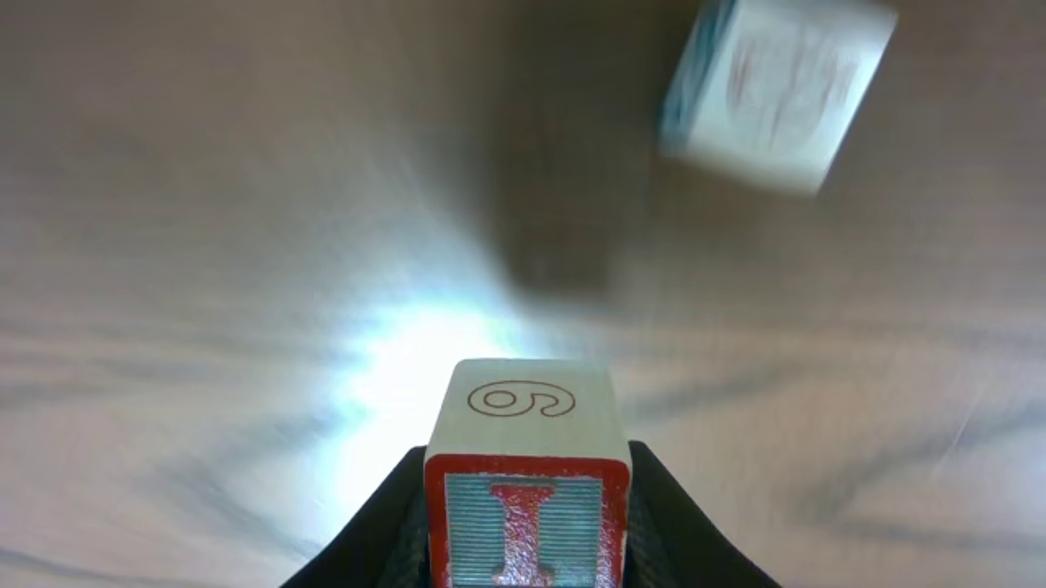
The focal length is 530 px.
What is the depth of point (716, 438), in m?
0.158
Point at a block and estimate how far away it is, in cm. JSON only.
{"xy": [528, 463], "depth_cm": 7.4}
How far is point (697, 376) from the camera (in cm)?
15.2
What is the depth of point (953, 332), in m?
0.147
